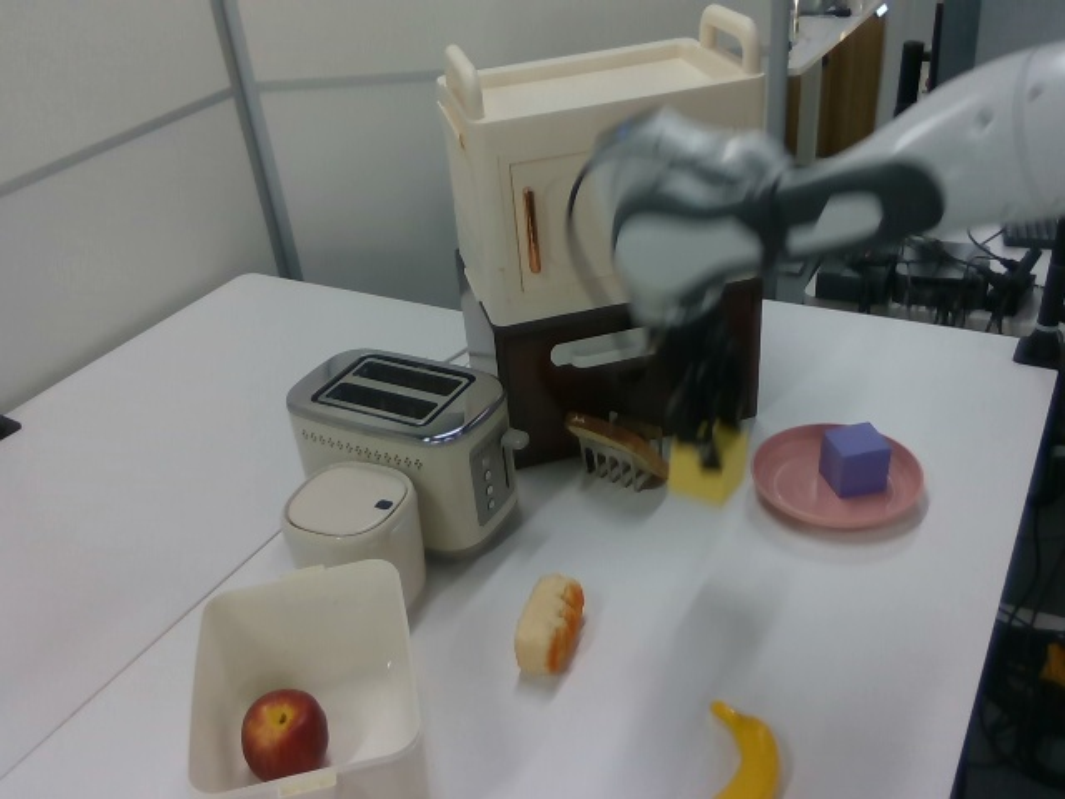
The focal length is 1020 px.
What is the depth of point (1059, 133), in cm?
60.5
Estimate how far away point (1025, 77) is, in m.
0.622
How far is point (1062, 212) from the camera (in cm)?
64.6
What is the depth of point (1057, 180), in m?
0.620
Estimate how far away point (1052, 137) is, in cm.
60.8
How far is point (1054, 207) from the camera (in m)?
0.640
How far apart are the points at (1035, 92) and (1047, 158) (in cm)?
4.1
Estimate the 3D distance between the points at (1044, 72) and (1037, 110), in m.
0.025
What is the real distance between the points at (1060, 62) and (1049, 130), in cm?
4.2
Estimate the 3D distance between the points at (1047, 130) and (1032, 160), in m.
0.020
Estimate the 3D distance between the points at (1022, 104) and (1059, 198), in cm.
6.4
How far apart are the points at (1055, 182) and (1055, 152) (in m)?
0.020
